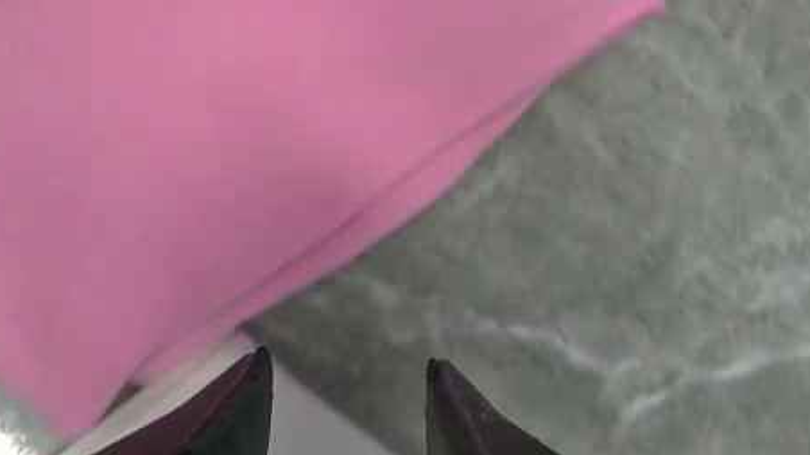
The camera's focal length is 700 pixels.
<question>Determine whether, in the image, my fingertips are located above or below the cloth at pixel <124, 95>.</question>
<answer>below</answer>
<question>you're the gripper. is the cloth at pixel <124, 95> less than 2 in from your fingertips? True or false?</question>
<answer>false</answer>
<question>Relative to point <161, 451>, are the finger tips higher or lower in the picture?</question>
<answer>higher</answer>
